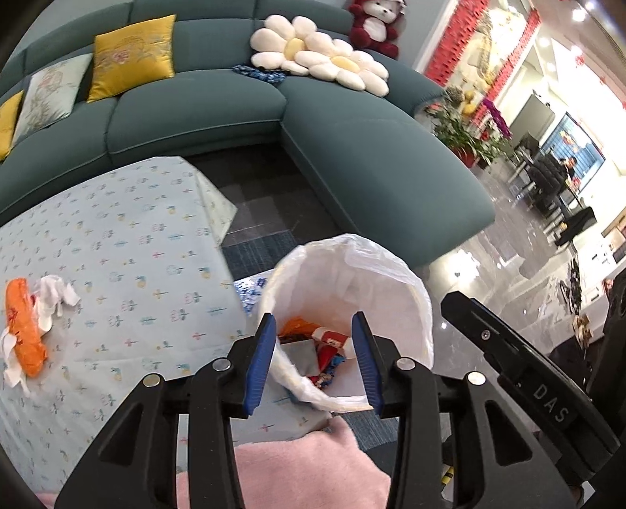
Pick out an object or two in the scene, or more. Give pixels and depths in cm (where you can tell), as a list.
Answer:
- orange wrapper (23, 325)
- table (126, 243): 29.7 cm
- lined bin (395, 274): 35.6 cm

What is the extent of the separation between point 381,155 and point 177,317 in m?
0.685

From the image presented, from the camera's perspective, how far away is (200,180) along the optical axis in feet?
1.506

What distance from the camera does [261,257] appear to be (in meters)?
0.853

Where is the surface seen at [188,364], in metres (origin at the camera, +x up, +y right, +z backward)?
(-0.132, -0.149, -0.241)

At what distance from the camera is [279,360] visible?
247mm

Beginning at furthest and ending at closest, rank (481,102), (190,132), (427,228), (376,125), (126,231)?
(481,102), (376,125), (190,132), (427,228), (126,231)

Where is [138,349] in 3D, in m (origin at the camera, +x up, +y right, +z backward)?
(-0.118, -0.217, -0.228)

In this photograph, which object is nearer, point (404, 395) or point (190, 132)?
point (404, 395)

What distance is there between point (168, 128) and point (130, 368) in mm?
761

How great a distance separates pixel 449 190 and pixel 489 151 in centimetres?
204.8

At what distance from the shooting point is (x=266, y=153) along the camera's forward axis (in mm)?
1184

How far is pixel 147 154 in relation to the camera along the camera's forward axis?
65.3 cm

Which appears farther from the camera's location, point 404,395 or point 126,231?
point 126,231

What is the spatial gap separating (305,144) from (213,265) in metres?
0.595

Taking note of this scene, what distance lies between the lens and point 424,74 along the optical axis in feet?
4.159

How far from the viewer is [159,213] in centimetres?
34.2

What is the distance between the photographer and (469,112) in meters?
1.826
